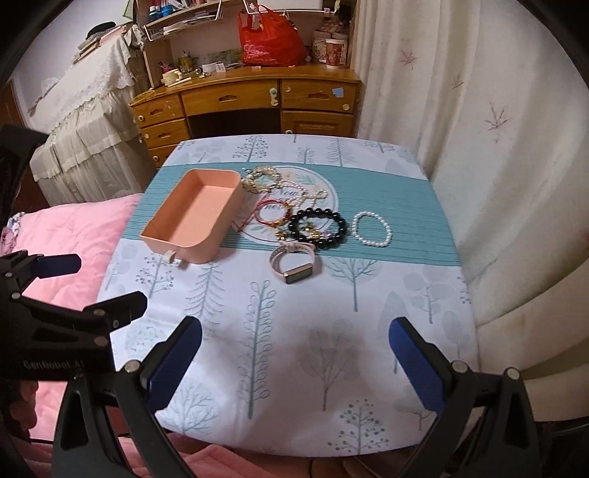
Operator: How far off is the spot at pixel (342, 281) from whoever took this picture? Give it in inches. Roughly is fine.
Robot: About 12 inches.
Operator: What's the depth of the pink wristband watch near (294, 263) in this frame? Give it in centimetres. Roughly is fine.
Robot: About 33 centimetres.
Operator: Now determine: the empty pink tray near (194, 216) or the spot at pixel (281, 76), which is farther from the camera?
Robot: The spot at pixel (281, 76).
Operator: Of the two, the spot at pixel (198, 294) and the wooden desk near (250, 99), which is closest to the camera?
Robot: The spot at pixel (198, 294).
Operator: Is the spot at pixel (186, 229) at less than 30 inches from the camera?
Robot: Yes.
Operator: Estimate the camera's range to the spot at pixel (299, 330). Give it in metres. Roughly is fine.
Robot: About 0.28 metres.
